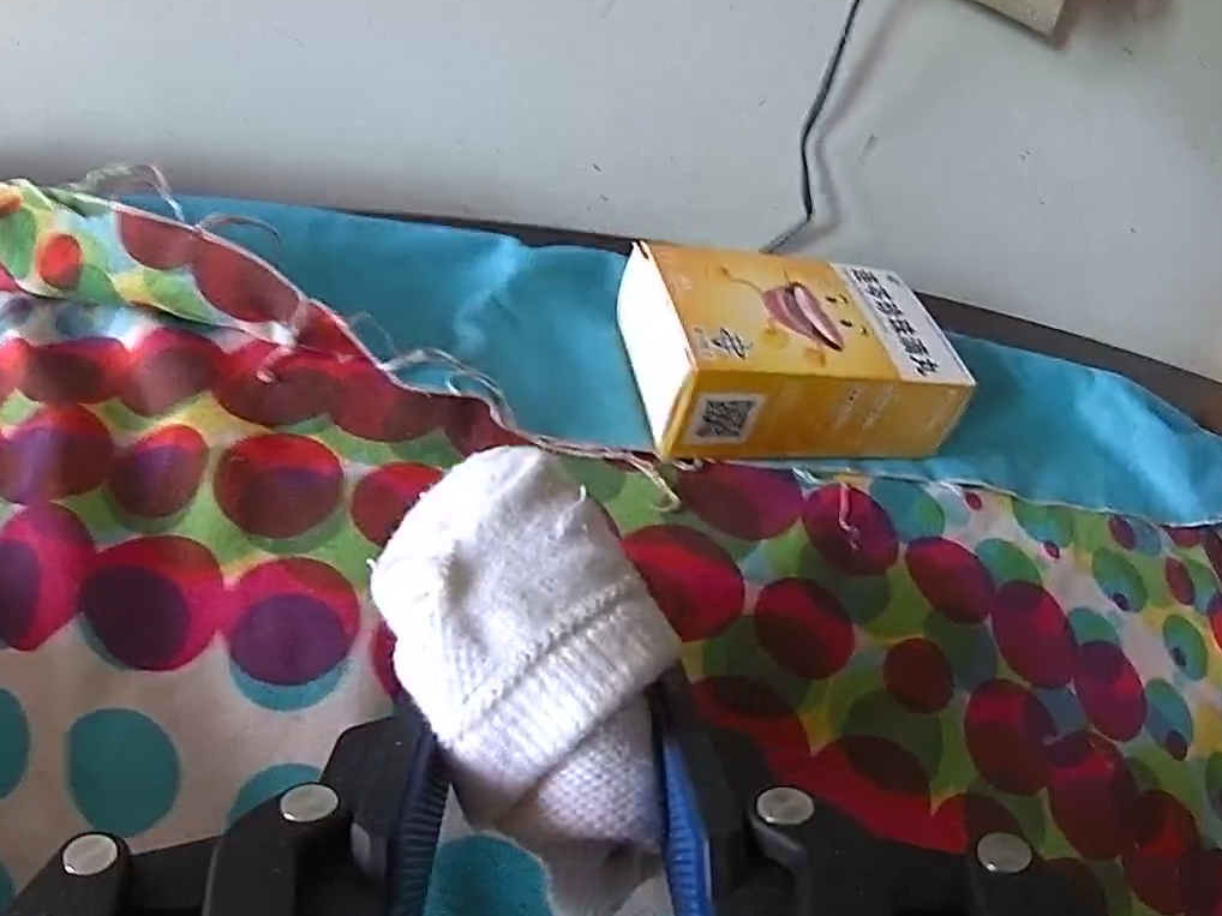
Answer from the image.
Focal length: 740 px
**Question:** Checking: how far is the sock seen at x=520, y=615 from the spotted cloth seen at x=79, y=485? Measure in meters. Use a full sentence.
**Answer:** The direct distance between the sock seen at x=520, y=615 and the spotted cloth seen at x=79, y=485 works out to 0.114 m.

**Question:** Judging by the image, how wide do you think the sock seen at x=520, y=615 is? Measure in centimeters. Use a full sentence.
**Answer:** The real-world width of the sock seen at x=520, y=615 is close to 3.4 cm.

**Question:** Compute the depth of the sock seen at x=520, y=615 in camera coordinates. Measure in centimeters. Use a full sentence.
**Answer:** From the viewpoint of this photo, the sock seen at x=520, y=615 is 9.5 cm away.

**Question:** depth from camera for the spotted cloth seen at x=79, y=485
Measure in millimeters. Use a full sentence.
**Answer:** The distance from the camera to the spotted cloth seen at x=79, y=485 is 143 mm.

